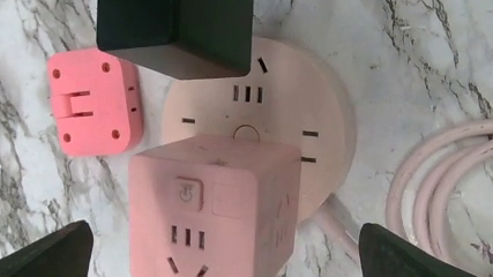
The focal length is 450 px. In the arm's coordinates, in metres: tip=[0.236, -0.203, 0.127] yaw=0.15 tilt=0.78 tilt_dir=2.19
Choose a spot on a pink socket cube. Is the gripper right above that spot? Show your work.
Pink socket cube: pixel (211, 200)
Where the gripper would land: (257, 213)
Gap right in the picture ≈ -0.017 m
Gap up in the picture ≈ 0.005 m
Picture right, in the arm's axes = (cos(yaw), sin(yaw)) = (cos(0.15), sin(0.15)) = (0.989, 0.149)
Picture up, in the arm's axes = (-sin(yaw), cos(yaw)) = (-0.149, 0.989)
Move = gap right × picture right + gap up × picture up = -0.017 × (0.989, 0.149) + 0.005 × (-0.149, 0.989) = (-0.018, 0.002) m
Goal = tip + move = (0.236, -0.203) + (-0.018, 0.002) = (0.218, -0.201) m
Length of the move = √((-0.018)² + 0.002²) = 0.018 m
Lined up (within 0.02 m)? 0.018 < 0.02, so yes
